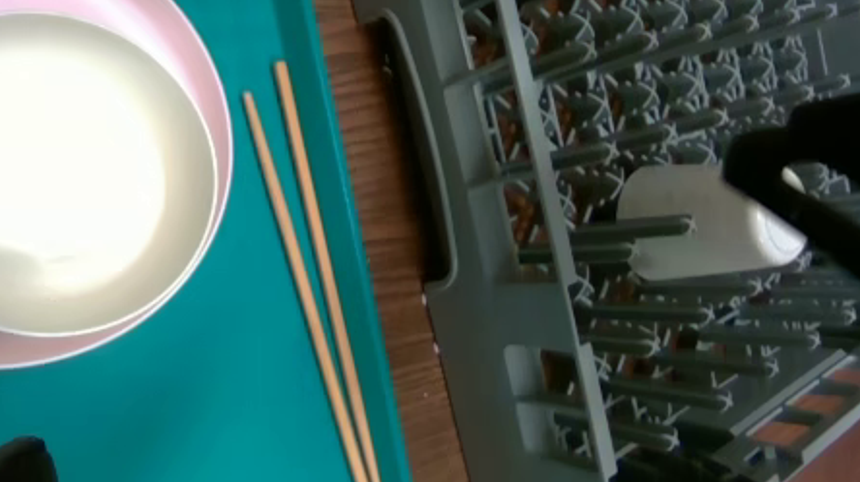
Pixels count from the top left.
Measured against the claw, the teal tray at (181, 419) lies left.
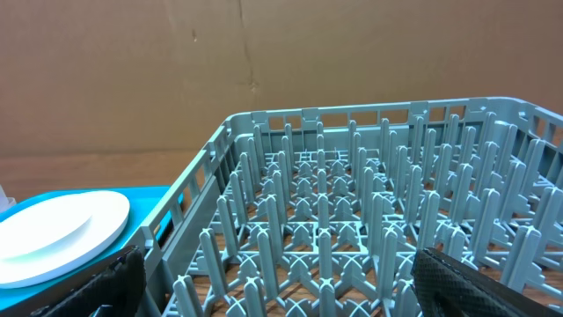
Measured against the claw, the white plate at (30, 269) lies left.
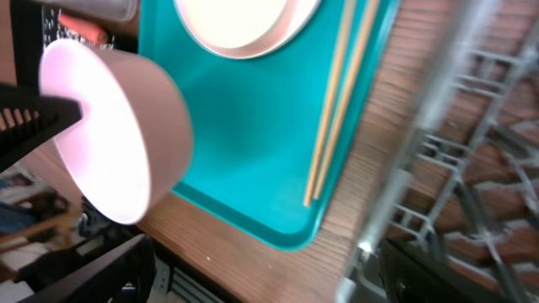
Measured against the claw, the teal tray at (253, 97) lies left.
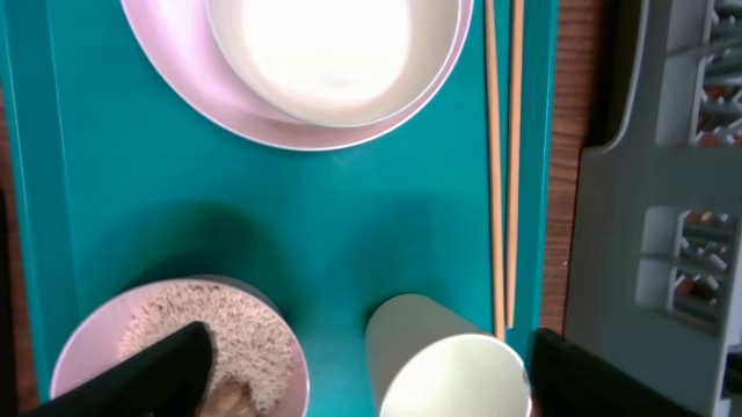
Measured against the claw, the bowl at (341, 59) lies left.
